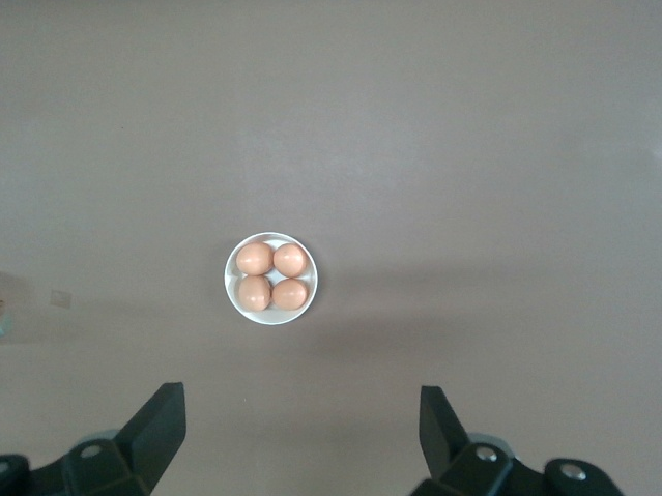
The actual distance between the table at pixel column 299, row 398 and point column 199, row 201 is close to 12.3 inches.
The distance from the camera to the table at pixel column 299, row 398 is 22.6 inches.
Looking through the camera, point column 519, row 252 is about 21.3 inches away.
Point column 253, row 114 has a depth from the camera of 21.2 inches.
A straight line from point column 292, row 404 to point column 19, row 291 would be 16.9 inches long.
Between point column 497, row 112 and point column 277, row 50, the distance is 11.9 inches.
The 3D distance between point column 253, row 114 and point column 519, row 252 comes to 16.0 inches.
